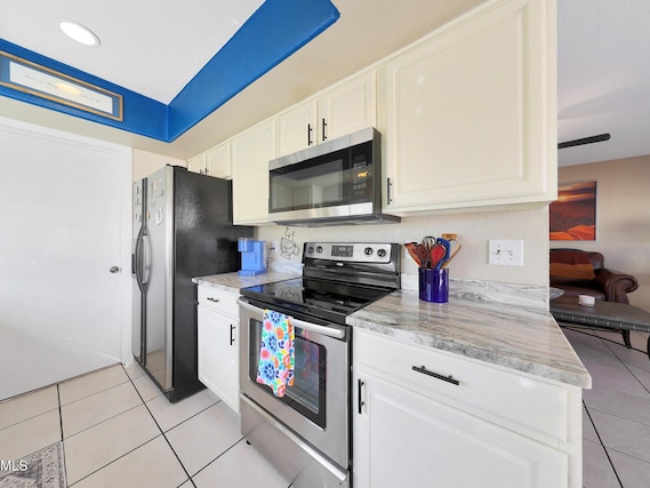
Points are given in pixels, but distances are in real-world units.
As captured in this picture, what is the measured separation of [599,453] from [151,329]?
2.94m

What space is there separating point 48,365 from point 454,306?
3.00 m

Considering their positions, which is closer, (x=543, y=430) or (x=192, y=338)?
(x=543, y=430)

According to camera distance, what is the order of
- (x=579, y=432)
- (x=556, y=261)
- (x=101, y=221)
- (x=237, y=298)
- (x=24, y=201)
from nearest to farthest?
(x=579, y=432) < (x=237, y=298) < (x=24, y=201) < (x=101, y=221) < (x=556, y=261)

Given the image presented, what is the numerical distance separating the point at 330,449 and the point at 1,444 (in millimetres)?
1949

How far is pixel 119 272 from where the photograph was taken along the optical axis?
2.21m

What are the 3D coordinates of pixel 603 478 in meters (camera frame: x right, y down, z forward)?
(1.35, 1.14, 1.30)

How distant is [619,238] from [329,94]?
5.10 meters

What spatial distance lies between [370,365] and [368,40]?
1414mm

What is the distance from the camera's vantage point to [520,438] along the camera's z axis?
0.70 meters

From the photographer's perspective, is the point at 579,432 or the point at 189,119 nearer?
the point at 579,432

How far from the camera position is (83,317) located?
2.04m

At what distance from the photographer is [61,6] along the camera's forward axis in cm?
121

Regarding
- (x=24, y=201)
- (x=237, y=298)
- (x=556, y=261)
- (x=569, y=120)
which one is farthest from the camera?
(x=556, y=261)

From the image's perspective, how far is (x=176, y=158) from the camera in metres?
2.61

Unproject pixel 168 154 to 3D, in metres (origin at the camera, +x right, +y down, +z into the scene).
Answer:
(-1.65, -0.93, 2.50)

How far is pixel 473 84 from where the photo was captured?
40.4 inches

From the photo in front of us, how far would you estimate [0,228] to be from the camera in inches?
66.1

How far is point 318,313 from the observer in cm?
105

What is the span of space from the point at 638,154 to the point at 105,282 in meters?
6.98

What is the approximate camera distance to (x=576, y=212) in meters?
4.26

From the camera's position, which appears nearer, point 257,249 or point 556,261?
point 257,249

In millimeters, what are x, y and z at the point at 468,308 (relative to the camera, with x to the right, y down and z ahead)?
(623, 280, 1125)
